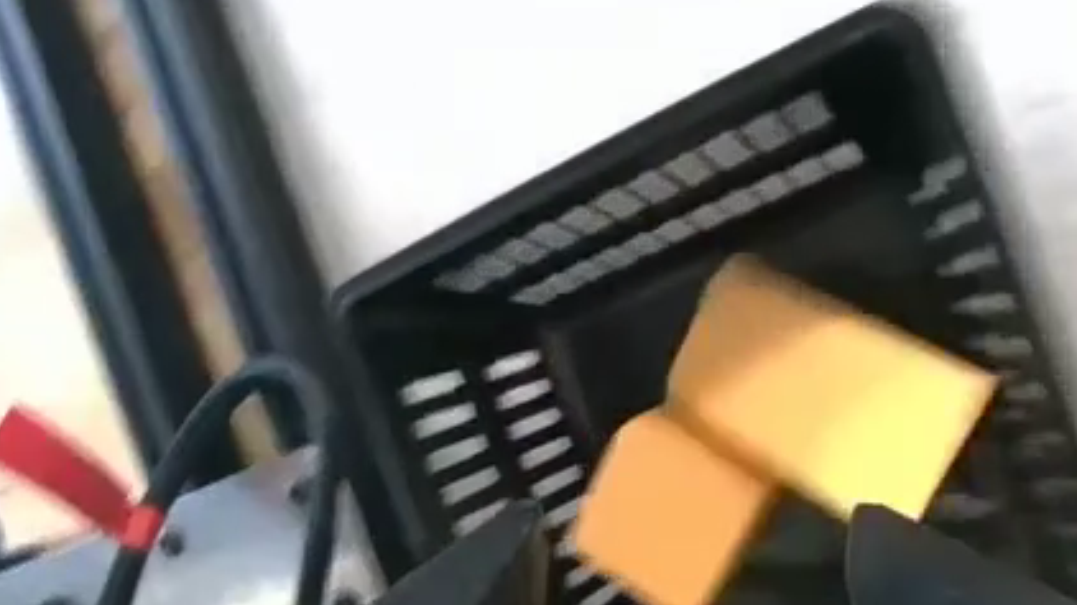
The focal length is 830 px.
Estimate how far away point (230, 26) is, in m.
0.21
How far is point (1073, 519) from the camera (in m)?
0.12
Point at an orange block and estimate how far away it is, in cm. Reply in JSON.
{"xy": [802, 425], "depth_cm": 13.8}
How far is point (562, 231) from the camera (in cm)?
14.5
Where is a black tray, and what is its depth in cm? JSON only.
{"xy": [570, 310], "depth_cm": 18.5}
